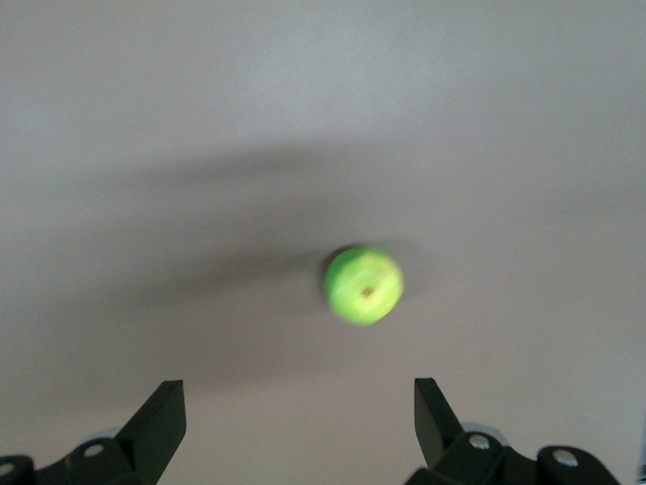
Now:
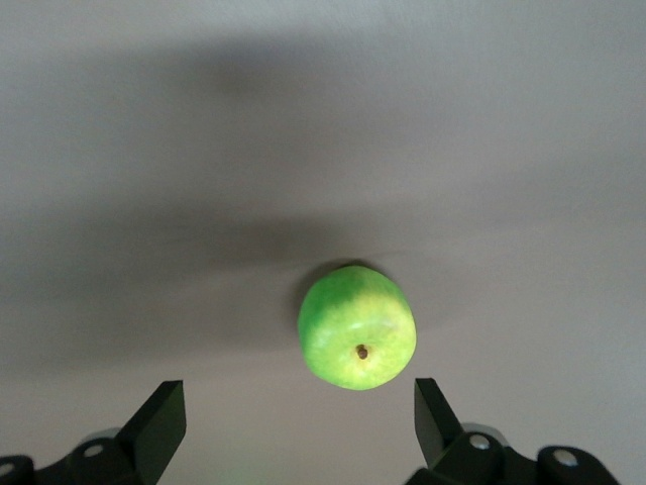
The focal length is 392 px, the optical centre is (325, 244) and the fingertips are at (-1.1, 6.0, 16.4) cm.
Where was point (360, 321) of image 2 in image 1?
[363, 272]
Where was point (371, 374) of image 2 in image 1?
[372, 309]
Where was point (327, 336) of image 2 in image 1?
[342, 284]
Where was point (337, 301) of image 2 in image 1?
[348, 262]
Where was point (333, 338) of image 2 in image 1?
[346, 285]
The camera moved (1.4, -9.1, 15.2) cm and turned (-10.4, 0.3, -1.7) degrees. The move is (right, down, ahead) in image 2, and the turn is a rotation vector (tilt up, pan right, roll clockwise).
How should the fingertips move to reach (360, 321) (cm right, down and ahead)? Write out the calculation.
Match in image 1: (363, 272)
Lens distortion: small
With the camera's turn undone = (363, 272) rotated by (10.4, -0.3, 1.7) degrees = (361, 202)
Parallax in y = 202 - 321 = -119 px
Pixels from centre = 202 - 244 = -42 px
Depth = (focal length · move down - pixels from centre · move ahead) / parallax = (392 · (-9.1) - (-42) · 15.2) / (-119) = (-3567.2 - (-638.4)) / (-119) = -2928.8 / (-119) = 24.6 cm
Right of the camera = (x - centre x) · depth / focal length = (360 - 325) · 24.6 / 392 = 2.2 cm
Down from the camera = (y - centre y) · depth / focal length = (321 - 244) · 24.6 / 392 = 4.8 cm
Offset = (right, down, depth) - fingertips = (2.2, 4.8, 24.6) - (-1.1, 6.0, 16.4) = (3.3, -1.2, 8.2) cm
Between the fingers? no
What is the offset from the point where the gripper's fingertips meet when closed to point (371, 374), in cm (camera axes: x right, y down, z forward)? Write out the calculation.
Match in image 1: (372, 309)
Lens distortion: small
With the camera's turn undone = (372, 309) rotated by (10.4, -0.3, 1.7) degrees = (368, 239)
Parallax in y = 239 - 374 = -135 px
Pixels from centre = 239 - 244 = -5 px
Depth = (focal length · move down - pixels from centre · move ahead) / parallax = (392 · (-9.1) - (-5) · 15.2) / (-135) = (-3567.2 - (-76)) / (-135) = -3491.2 / (-135) = 25.9 cm
Right of the camera = (x - centre x) · depth / focal length = (371 - 325) · 25.9 / 392 = 3.0 cm
Down from the camera = (y - centre y) · depth / focal length = (374 - 244) · 25.9 / 392 = 8.6 cm
Offset = (right, down, depth) - fingertips = (3.0, 8.6, 25.9) - (-1.1, 6.0, 16.4) = (4.1, 2.6, 9.5) cm
Between the fingers? no
